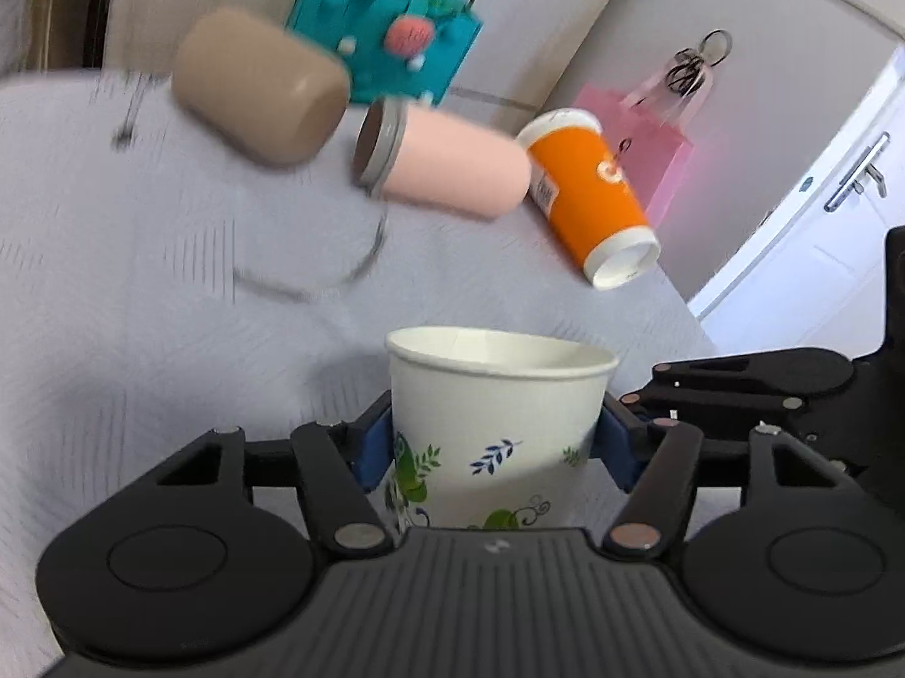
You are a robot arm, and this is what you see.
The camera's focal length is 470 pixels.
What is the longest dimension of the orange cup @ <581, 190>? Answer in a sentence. My estimate is 15 cm.
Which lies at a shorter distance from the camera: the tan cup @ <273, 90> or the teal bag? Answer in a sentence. The tan cup is closest.
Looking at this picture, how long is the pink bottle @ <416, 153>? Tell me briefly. Looks like 12 cm.
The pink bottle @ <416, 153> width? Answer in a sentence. I'd say 6 cm.
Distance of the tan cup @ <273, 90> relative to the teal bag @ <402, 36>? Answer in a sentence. I'd say 49 cm.
